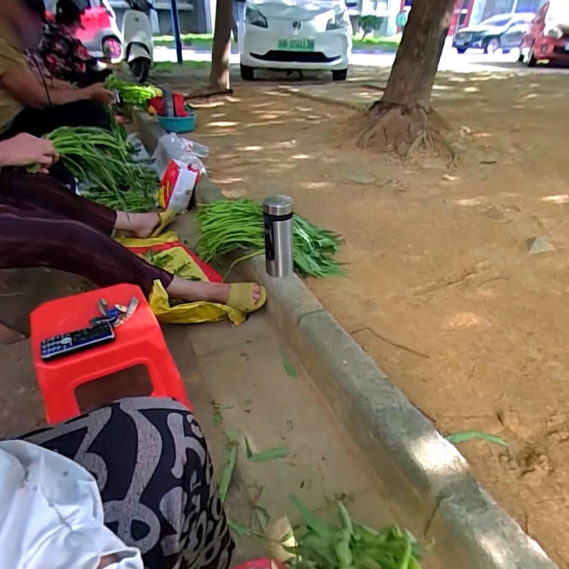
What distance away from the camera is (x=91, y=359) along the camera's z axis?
71.8 centimetres

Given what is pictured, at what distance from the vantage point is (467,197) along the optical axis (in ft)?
6.024

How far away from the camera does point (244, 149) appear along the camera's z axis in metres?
2.225

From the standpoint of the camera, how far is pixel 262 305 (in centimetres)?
117.4

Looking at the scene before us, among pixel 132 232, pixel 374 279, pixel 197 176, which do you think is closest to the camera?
pixel 374 279

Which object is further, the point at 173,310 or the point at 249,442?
the point at 173,310

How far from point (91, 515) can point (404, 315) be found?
96.0 cm

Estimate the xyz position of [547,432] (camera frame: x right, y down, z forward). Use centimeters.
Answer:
(53.0, 29.8, 78.1)

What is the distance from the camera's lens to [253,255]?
1.219 metres

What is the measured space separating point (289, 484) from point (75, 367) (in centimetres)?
46.5

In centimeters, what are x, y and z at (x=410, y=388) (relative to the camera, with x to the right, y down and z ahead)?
(28.4, 23.4, 87.6)

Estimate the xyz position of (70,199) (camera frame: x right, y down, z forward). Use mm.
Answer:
(-699, -277, 1265)

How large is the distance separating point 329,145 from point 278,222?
1522mm

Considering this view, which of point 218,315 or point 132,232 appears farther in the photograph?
point 132,232

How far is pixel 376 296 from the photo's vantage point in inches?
46.05

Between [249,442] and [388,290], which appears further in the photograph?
[388,290]

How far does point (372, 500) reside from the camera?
753mm

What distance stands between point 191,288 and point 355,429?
59.6cm

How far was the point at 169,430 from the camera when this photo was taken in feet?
1.138

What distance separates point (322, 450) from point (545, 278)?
0.941 meters

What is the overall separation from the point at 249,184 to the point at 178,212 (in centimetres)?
37.9

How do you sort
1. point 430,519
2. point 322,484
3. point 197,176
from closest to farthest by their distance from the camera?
1. point 430,519
2. point 322,484
3. point 197,176

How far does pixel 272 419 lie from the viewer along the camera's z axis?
888 millimetres
